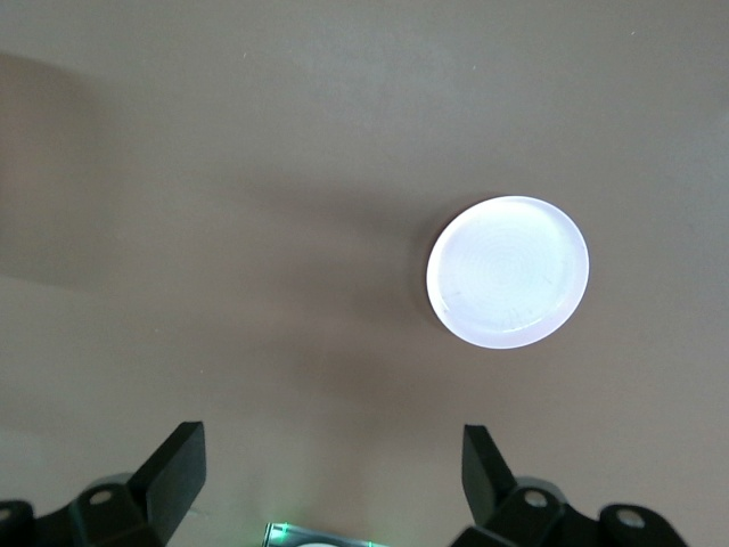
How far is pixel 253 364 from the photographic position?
0.570 meters

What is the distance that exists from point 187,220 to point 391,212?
9.42 inches

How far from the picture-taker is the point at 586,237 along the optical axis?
0.509 meters

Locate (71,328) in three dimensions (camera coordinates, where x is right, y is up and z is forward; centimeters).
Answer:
(-38.1, -6.9, 56.2)

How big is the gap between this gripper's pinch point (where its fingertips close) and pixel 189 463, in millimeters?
52

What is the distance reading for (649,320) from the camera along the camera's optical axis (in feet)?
1.762

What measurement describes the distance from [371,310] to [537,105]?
0.295 metres

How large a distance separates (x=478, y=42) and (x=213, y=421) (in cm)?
56.5

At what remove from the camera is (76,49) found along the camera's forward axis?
0.464 metres

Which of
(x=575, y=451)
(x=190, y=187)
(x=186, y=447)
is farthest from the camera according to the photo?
(x=575, y=451)

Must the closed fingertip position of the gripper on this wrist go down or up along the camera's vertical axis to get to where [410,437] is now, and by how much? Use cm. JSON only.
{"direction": "down", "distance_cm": 15.9}

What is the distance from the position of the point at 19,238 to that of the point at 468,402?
59.5 centimetres

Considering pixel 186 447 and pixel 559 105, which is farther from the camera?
pixel 559 105

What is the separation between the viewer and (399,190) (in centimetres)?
50.0

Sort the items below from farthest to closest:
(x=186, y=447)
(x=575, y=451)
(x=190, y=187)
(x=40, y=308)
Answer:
1. (x=575, y=451)
2. (x=40, y=308)
3. (x=190, y=187)
4. (x=186, y=447)

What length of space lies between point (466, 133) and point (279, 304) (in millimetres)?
296

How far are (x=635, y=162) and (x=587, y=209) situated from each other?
6.9 centimetres

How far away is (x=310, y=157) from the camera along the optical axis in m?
0.492

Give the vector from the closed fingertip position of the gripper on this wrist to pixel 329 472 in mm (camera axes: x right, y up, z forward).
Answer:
(-42, -217, 453)

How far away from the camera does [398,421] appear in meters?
0.589

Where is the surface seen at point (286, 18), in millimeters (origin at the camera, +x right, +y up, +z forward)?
(-83, 264, 450)

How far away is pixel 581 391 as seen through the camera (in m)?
0.569

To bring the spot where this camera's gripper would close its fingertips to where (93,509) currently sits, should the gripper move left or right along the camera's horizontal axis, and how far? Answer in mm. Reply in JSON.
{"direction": "left", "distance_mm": 53}

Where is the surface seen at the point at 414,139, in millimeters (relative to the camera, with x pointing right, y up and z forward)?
(51, 149, 483)

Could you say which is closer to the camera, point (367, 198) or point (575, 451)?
point (367, 198)

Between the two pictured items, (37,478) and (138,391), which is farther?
(37,478)

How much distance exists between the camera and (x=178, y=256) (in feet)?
1.740
